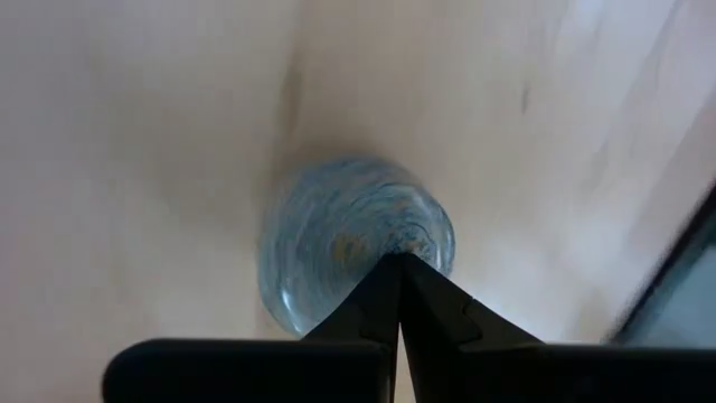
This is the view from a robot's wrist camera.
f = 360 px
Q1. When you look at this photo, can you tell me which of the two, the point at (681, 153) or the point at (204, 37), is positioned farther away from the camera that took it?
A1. point at (681, 153)

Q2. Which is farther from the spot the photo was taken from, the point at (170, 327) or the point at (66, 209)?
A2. point at (170, 327)

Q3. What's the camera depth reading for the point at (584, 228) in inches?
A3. 6.0

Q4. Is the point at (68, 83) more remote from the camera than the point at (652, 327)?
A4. no

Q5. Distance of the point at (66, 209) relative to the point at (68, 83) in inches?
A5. 1.4

